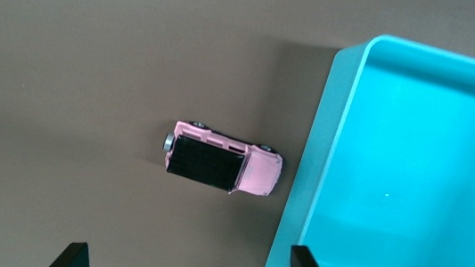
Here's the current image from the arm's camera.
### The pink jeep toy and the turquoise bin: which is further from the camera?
turquoise bin

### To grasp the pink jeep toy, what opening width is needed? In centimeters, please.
5.2

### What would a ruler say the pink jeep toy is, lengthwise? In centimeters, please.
12.4

